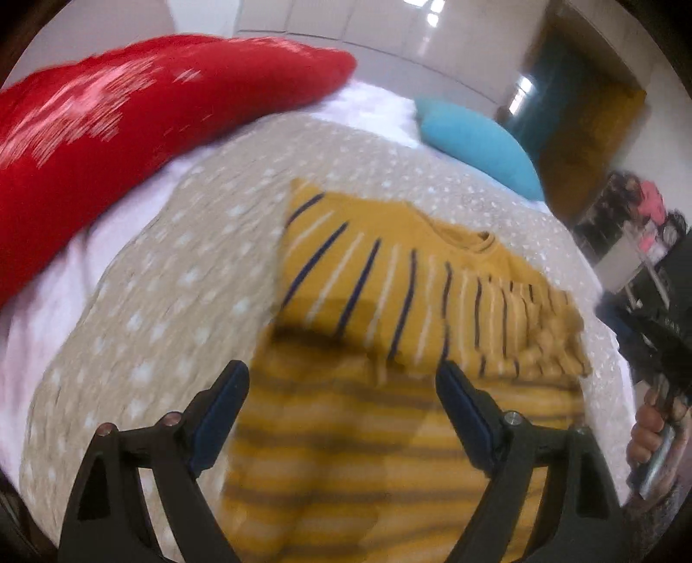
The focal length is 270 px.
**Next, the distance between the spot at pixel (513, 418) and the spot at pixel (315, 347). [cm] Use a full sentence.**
The distance of the spot at pixel (513, 418) from the spot at pixel (315, 347) is about 13.9 centimeters.

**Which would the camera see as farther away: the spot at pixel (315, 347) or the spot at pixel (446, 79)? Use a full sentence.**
Of the spot at pixel (315, 347) and the spot at pixel (446, 79), the one farther from the camera is the spot at pixel (446, 79).

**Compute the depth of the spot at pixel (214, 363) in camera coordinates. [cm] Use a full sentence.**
The spot at pixel (214, 363) has a depth from the camera of 16.5 centimeters.

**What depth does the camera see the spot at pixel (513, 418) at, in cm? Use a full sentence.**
The distance between the lens and the spot at pixel (513, 418) is 6.7 centimeters.

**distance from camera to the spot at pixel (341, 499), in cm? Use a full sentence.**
By my estimate, the spot at pixel (341, 499) is 12.4 centimeters from the camera.

